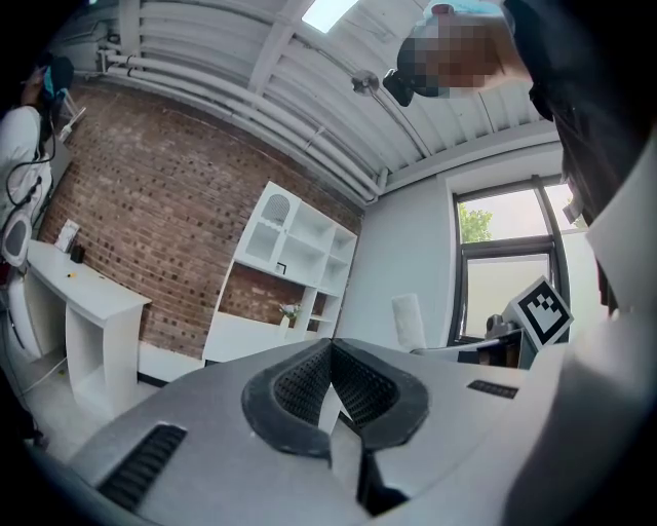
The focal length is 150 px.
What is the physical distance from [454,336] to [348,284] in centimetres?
128.8

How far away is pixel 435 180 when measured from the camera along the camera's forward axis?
1.454 m

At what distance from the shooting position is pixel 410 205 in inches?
64.56

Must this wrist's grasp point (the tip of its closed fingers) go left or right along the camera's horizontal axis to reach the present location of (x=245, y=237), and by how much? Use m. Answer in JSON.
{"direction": "left", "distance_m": 0.583}

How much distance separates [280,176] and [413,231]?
1524mm

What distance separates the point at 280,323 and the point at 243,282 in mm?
524

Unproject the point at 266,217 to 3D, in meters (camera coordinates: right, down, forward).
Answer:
(-0.482, -0.336, 1.121)

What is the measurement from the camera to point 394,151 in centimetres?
155.7

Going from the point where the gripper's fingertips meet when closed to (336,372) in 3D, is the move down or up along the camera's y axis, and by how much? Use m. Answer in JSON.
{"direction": "down", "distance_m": 0.026}

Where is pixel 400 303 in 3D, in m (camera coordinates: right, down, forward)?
(0.096, 0.058, 0.194)

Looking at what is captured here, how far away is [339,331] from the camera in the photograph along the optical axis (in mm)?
1786

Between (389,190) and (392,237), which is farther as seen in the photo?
(389,190)

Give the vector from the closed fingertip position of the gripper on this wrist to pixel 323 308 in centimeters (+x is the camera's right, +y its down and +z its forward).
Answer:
(-6.4, 45.1, 147.9)

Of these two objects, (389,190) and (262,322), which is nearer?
(262,322)

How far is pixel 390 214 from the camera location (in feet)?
5.998

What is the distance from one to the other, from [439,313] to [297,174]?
1944 millimetres

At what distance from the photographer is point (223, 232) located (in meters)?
1.161

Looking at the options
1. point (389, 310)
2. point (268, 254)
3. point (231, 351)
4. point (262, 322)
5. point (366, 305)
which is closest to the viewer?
point (231, 351)

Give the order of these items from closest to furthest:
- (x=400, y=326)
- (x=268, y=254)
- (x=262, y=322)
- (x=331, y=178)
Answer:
(x=400, y=326), (x=268, y=254), (x=262, y=322), (x=331, y=178)

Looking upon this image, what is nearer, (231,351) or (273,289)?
(231,351)

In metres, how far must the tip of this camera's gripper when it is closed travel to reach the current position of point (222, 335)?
1.093

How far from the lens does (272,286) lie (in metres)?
1.384

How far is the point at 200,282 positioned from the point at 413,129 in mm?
2452

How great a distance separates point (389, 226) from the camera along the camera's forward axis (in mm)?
1778

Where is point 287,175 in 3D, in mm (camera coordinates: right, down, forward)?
(-452, -941, 1545)

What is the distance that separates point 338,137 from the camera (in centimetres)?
155.6

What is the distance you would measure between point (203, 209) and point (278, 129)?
1.016m
